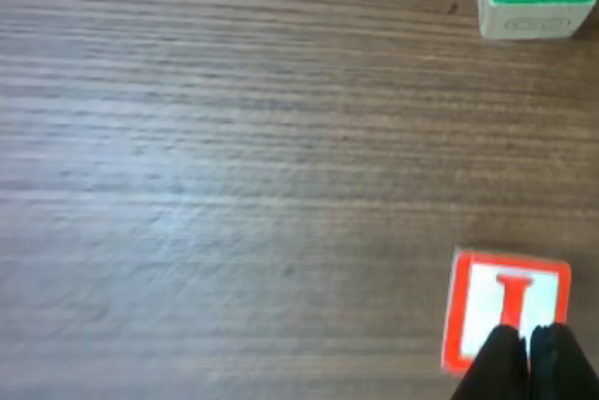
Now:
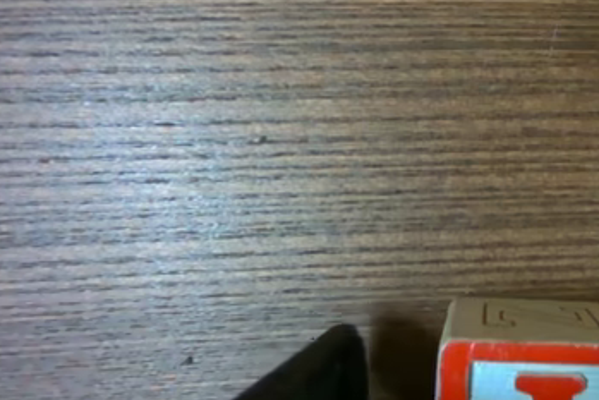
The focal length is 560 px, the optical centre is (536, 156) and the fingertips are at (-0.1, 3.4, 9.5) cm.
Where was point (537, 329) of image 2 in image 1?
[508, 253]
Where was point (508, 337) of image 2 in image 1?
[492, 254]
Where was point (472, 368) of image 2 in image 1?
[472, 268]
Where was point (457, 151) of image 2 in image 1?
[464, 154]
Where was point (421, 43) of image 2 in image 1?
[447, 86]
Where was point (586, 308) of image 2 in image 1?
[538, 254]
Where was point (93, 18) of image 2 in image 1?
[244, 55]
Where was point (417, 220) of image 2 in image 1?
[437, 195]
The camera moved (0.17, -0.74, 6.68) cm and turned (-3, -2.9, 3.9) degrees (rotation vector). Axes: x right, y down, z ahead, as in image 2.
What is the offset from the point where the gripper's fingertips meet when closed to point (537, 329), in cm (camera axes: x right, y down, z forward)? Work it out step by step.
Match in image 1: (508, 253)
Lens distortion: small
Without the rotation = (508, 253) rotated by (3, 2.9, -3.9) degrees = (542, 224)
Disparity in y = 224 - 329 = -105 px
Pixels from centre = 224 - 156 = 68 px
Depth = (focal length · move down - pixels from centre · move ahead) / disparity = (560 · (-0.74) - 68 · 6.68) / (-105) = (-414.4 - 454.24) / (-105) = -868.64 / (-105) = 8.3 cm
Right of the camera = (x - centre x) · depth / focal length = (537 - 536) · 8.3 / 560 = 0.0 cm
Down from the camera = (y - centre y) · depth / focal length = (329 - 156) · 8.3 / 560 = 2.6 cm
From the fingertips = (right, down, depth) - fingertips = (0.0, 2.6, 8.3) - (-0.1, 3.4, 9.5) = (0.1, -0.8, -1.2) cm
Would closing now pinch that exact spot? maybe
